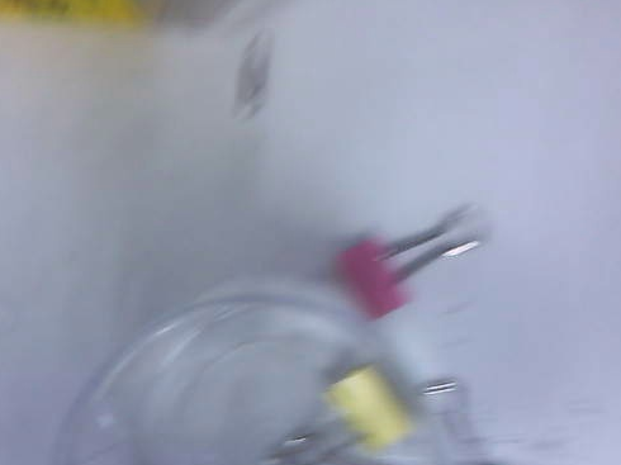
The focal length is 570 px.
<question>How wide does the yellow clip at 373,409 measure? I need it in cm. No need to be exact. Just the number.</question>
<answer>2</answer>
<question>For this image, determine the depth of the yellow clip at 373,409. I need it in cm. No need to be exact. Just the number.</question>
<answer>19</answer>
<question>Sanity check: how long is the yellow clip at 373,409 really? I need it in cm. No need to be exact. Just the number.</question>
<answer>3</answer>
